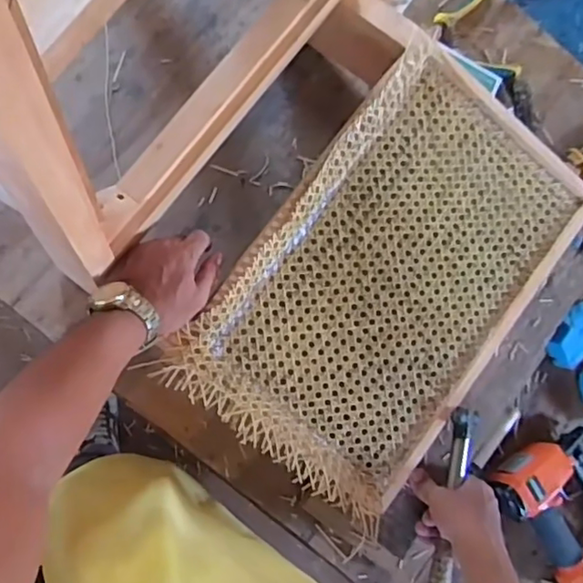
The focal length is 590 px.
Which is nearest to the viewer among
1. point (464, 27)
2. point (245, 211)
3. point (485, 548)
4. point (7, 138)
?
point (7, 138)

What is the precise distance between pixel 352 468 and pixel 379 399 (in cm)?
8.6

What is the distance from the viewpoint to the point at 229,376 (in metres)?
0.627

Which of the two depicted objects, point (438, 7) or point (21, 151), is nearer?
point (21, 151)

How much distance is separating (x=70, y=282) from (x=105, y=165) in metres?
0.164

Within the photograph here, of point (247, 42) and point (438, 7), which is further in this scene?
point (438, 7)

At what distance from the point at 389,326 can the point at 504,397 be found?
0.656 ft

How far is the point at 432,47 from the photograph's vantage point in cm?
74.6

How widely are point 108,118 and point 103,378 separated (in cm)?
44.8

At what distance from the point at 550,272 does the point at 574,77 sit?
32.6 centimetres

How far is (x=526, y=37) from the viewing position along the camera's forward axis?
93.2 cm

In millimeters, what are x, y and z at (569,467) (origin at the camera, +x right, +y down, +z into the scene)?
(370, 241, 834)

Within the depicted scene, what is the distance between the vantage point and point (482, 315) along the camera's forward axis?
2.478 ft

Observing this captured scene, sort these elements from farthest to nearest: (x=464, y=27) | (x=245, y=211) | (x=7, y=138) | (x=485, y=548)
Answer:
1. (x=464, y=27)
2. (x=245, y=211)
3. (x=485, y=548)
4. (x=7, y=138)

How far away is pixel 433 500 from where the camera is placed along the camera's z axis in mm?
679

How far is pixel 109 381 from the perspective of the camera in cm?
45.3

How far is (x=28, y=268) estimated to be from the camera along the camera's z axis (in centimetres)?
70.3

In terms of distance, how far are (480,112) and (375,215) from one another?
0.190 metres

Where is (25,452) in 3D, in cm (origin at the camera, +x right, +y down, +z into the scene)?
(-15.6, 9.4, 32.5)

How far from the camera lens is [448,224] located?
2.467 ft

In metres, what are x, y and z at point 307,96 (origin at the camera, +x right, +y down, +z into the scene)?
(0.017, -0.268, 0.859)

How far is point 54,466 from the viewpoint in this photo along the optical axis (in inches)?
14.18
